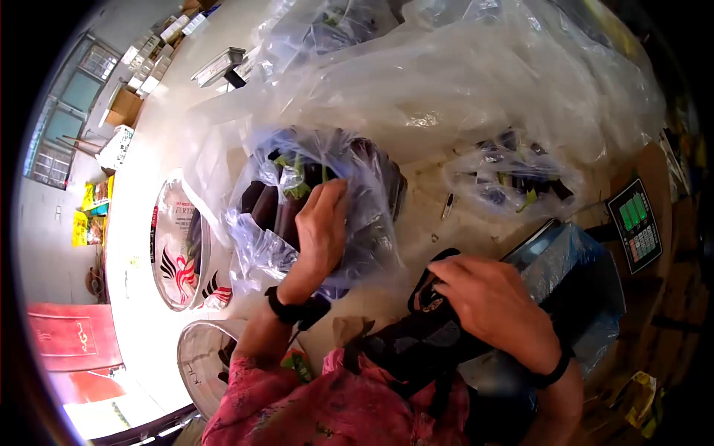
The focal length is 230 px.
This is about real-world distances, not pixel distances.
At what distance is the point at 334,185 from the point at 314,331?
634 mm

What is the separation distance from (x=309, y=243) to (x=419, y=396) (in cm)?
31.9

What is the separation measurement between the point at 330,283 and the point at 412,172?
1.589ft

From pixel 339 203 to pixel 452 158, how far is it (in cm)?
56.6

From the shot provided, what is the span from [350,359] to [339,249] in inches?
8.68

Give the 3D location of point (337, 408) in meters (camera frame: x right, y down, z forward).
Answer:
(-0.038, 0.230, 0.227)

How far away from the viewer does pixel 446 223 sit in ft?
2.33

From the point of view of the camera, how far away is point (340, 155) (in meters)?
0.39

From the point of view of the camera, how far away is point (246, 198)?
48.0 cm

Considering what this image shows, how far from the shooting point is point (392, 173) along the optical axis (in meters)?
0.52

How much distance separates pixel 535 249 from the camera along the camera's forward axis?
1.789 feet

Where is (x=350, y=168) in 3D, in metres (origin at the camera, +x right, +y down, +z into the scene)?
(-0.029, -0.105, 0.382)

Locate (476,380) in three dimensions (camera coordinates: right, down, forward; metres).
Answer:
(0.367, 0.503, 0.579)

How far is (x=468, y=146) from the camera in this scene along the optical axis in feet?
2.23

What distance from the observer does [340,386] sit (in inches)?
11.28

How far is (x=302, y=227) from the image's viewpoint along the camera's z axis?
0.29 meters

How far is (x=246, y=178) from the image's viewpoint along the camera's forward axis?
0.50 m
